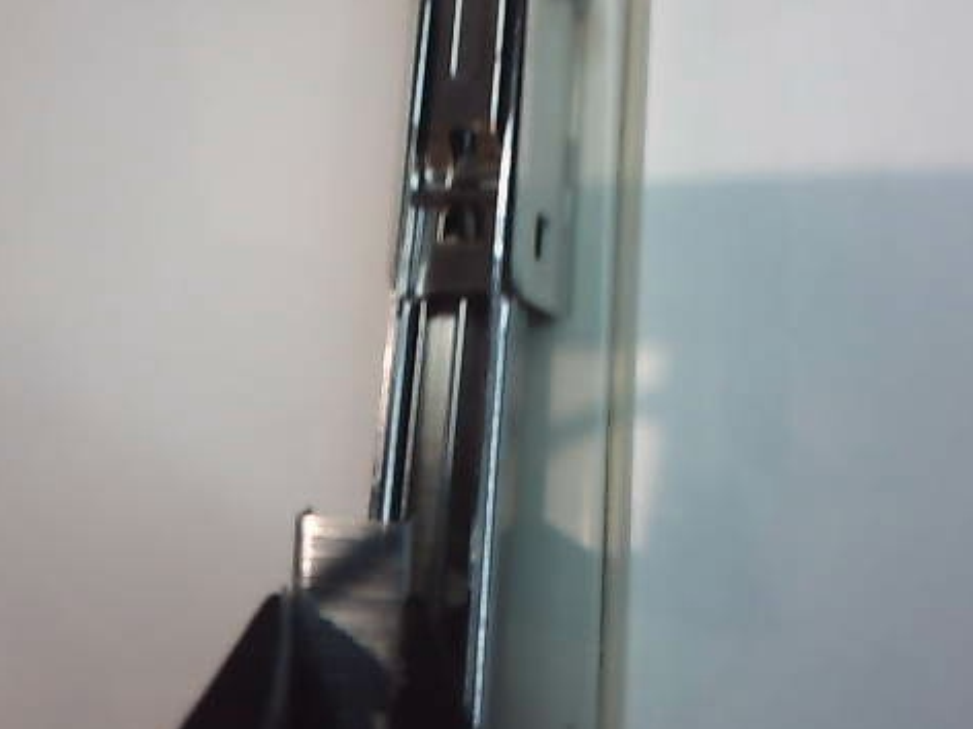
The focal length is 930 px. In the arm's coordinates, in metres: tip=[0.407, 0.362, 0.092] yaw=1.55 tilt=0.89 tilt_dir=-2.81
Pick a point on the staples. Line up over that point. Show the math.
Staples: pixel (351, 559)
Going straight down, the gripper lands at: (342, 622)
Offset right in the image ≈ 0.002 m
Offset up in the image ≈ 0.006 m
Image right, in the arm's axes = (cos(yaw), sin(yaw)) = (cos(1.55), sin(1.55)) = (0.021, 1.000)
Image up, in the arm's axes = (-sin(yaw), cos(yaw)) = (-1.000, 0.021)
Move = offset right × image right + offset up × image up = 0.002 × (0.021, 1.000) + 0.006 × (-1.000, 0.021) = (-0.006, 0.002) m
New position = tip + move = (0.407, 0.362) + (-0.006, 0.002) = (0.401, 0.364) m
Distance to move = √((-0.006)² + 0.002²) = 0.006 m
Lined up to begin with (within 0.02 m)? 0.006 < 0.02, so yes
